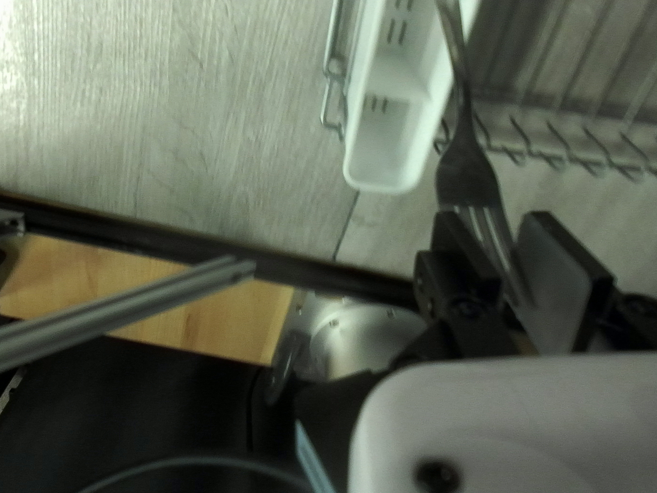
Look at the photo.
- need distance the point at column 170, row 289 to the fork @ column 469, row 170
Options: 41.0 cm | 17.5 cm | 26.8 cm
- 26.8 cm
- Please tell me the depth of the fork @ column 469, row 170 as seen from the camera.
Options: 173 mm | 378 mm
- 173 mm
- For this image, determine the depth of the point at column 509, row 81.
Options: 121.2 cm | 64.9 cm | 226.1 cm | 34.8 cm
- 34.8 cm
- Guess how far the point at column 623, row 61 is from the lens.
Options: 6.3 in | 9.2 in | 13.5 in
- 13.5 in
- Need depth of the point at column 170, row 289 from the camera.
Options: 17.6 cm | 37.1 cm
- 37.1 cm
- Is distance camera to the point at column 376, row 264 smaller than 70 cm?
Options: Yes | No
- Yes
